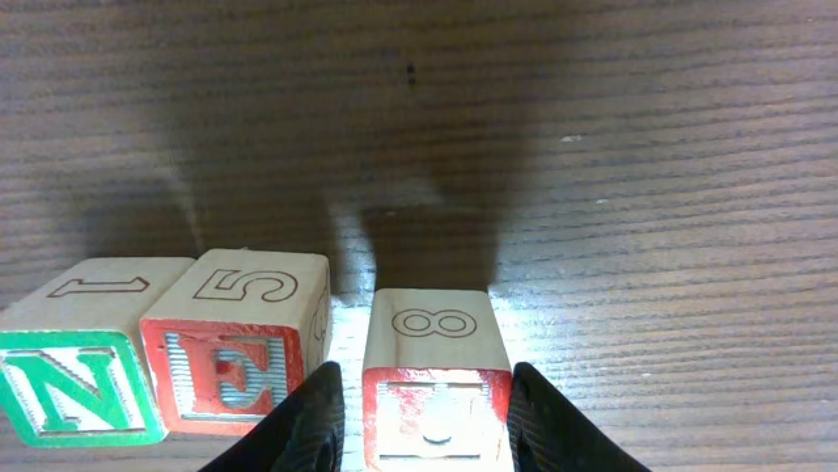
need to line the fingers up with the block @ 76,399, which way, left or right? Left
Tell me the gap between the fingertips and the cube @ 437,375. About 1.6 cm
